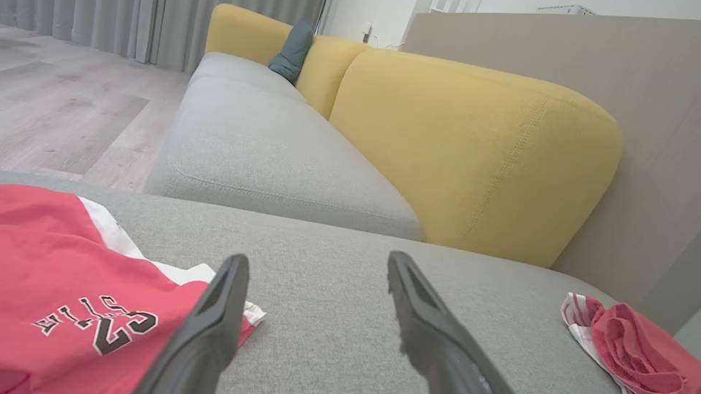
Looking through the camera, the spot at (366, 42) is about 236.0 centimetres away.
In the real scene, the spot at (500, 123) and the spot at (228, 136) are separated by 55.2 centimetres, point to point.
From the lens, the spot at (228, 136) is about 74.2 centimetres away.
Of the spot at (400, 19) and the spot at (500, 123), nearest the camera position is the spot at (500, 123).
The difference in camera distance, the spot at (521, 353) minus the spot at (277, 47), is -230.4 centimetres.
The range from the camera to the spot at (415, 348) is 8.1 centimetres.
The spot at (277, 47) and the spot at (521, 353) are 271.6 centimetres apart.
